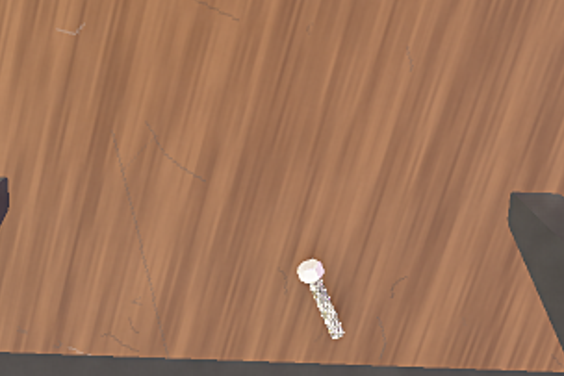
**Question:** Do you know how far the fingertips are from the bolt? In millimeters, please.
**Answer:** Approx. 55 millimeters

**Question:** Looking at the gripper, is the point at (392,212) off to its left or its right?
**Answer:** Right

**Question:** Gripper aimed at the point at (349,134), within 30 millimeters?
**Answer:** Yes

